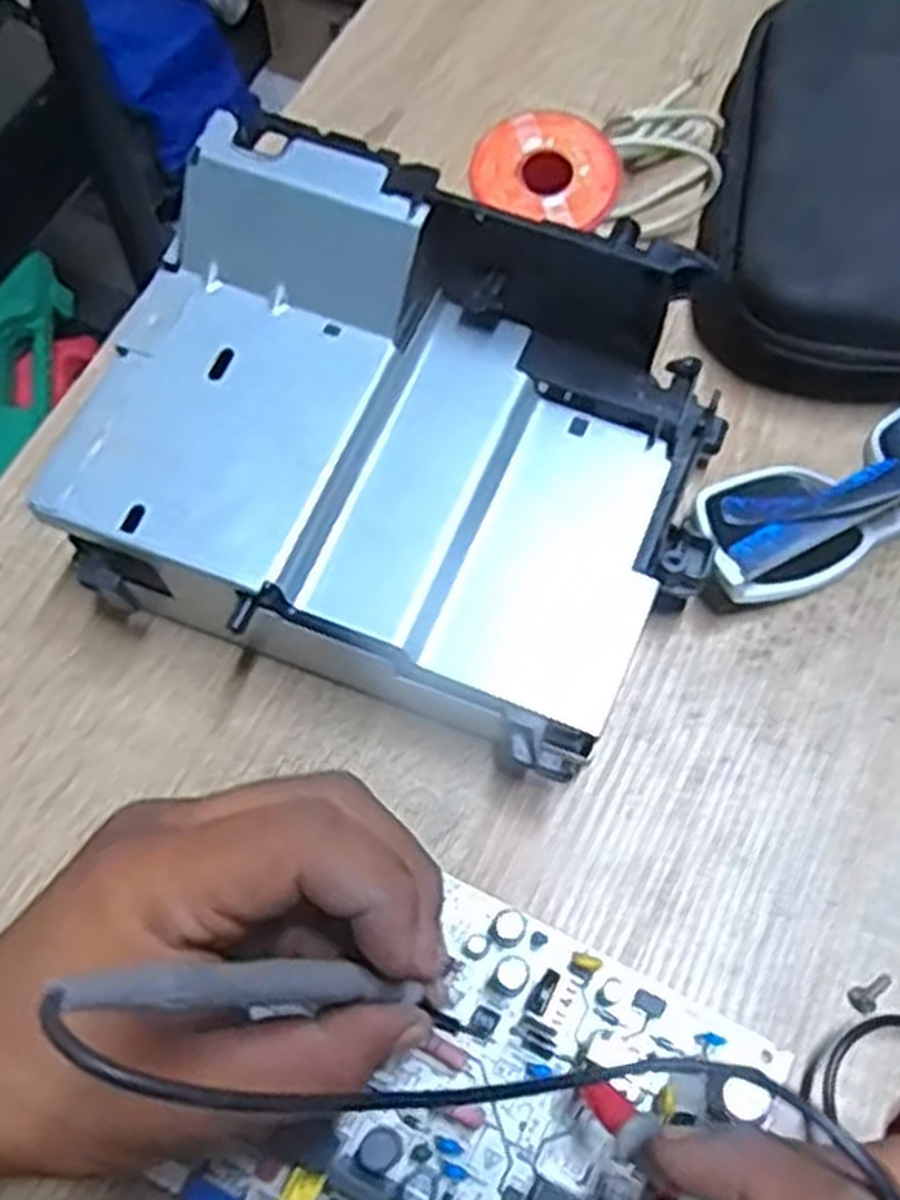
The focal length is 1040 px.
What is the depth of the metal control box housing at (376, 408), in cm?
33.5
